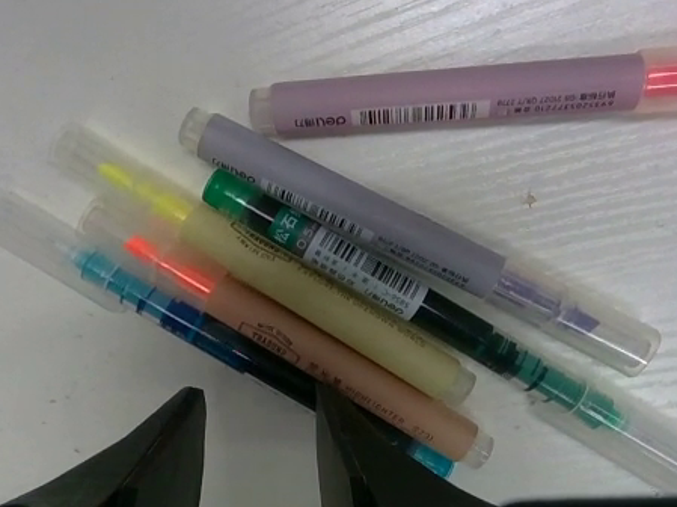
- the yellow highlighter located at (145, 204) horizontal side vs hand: left
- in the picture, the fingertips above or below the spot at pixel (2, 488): above
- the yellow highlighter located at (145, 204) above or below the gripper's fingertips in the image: above
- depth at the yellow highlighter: 15.0 centimetres
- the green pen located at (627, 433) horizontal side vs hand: right
